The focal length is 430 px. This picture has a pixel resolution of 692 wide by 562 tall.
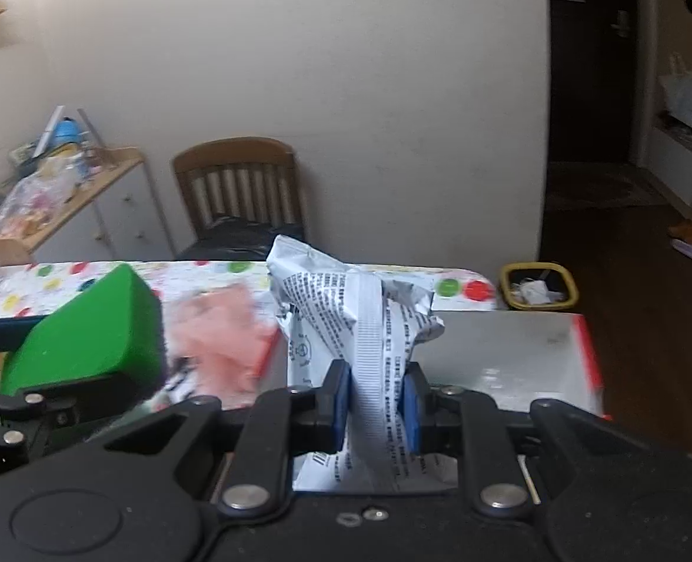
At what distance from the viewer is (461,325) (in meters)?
0.384

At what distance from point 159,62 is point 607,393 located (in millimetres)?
1765

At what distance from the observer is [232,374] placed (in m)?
0.449

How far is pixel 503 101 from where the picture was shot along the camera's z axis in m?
1.097

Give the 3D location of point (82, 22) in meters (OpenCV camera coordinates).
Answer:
(-0.892, -0.836, 1.067)

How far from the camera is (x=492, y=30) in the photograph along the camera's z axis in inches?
38.84

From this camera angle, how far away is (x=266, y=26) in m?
1.059

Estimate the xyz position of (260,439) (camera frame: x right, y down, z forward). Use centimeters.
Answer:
(-1.6, 2.9, 7.6)

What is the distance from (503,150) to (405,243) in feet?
1.421

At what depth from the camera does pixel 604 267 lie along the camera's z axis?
5.706 feet

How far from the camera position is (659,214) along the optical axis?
6.634ft

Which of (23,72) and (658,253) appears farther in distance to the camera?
(658,253)

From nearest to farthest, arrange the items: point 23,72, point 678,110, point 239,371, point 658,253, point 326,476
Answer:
point 326,476 < point 239,371 < point 23,72 < point 658,253 < point 678,110

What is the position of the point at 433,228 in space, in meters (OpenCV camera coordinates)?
(0.277, -0.167, 1.360)

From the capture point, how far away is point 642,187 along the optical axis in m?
2.271

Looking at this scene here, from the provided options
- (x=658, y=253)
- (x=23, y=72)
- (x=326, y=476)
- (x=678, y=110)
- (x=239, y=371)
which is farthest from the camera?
(x=678, y=110)

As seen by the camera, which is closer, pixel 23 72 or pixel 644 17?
pixel 23 72

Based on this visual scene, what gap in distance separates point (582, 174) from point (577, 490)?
2900mm

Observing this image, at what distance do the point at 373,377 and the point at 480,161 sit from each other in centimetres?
120.8

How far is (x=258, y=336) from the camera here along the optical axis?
0.441 metres

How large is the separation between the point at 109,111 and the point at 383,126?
92.4 centimetres

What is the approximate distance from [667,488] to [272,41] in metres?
1.276

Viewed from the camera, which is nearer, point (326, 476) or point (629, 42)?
point (326, 476)
